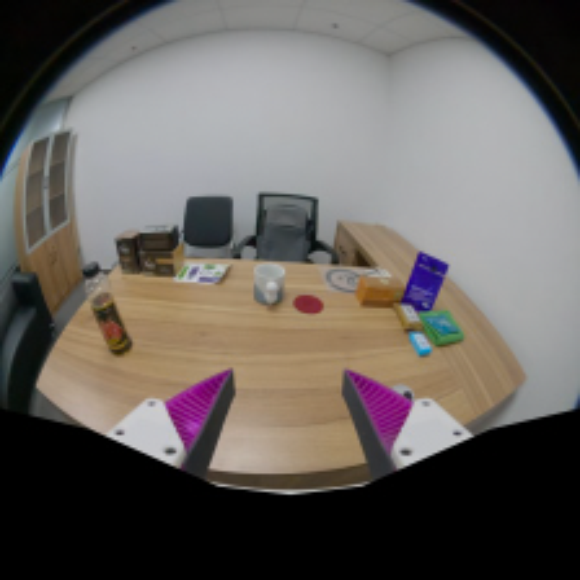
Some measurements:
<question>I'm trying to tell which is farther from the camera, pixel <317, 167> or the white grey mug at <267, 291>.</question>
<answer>pixel <317, 167></answer>
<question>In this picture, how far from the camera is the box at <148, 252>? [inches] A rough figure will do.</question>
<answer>26</answer>
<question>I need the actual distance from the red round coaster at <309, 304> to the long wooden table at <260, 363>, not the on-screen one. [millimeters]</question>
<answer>265</answer>
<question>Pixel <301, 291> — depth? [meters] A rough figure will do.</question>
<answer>0.74</answer>
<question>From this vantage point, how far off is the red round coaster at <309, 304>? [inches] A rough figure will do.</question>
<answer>27</answer>
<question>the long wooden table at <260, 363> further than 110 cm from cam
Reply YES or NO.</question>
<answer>NO.</answer>
